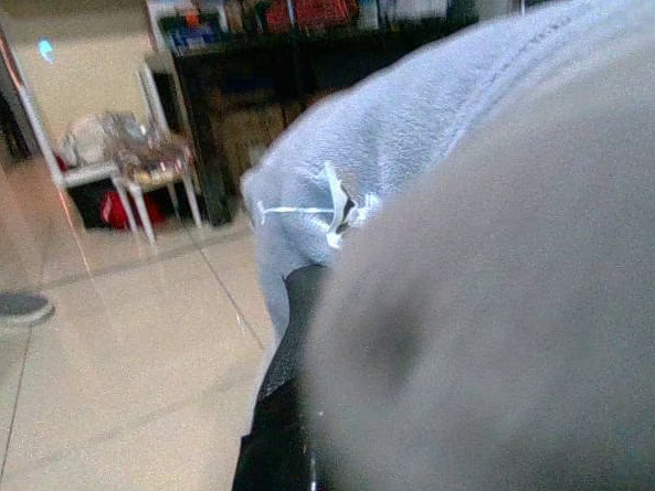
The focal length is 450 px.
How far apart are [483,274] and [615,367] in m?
0.058

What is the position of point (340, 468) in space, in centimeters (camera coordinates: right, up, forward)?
(0.2, -3.7, 7.5)

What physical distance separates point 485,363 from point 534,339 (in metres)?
0.015

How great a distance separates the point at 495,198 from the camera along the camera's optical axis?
0.077 meters

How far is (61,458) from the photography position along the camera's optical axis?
34.04 inches

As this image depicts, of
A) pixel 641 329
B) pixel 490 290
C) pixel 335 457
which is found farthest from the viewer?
pixel 490 290

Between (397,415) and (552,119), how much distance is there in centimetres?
8.0

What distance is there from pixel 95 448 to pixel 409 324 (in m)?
0.964

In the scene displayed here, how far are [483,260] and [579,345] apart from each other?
0.141 ft

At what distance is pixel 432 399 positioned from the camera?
0.351 feet

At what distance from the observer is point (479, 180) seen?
0.270 feet

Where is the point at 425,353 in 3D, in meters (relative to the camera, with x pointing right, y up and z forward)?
(0.024, -0.027, 0.110)

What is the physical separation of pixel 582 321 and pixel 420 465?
0.034 m

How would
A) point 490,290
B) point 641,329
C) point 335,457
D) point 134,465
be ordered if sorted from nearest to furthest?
point 641,329 < point 335,457 < point 490,290 < point 134,465

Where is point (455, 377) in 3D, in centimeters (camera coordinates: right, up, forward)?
(2.7, -2.8, 9.4)

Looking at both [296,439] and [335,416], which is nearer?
[296,439]

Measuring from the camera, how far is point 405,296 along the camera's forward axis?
0.120m

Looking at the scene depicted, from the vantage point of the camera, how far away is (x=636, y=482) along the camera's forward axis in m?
0.059

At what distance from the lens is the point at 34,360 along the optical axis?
1.076m

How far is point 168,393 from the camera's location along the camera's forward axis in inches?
37.47

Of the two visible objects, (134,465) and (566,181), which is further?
(134,465)

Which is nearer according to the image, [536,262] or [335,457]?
[536,262]

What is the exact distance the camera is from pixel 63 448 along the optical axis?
880 mm
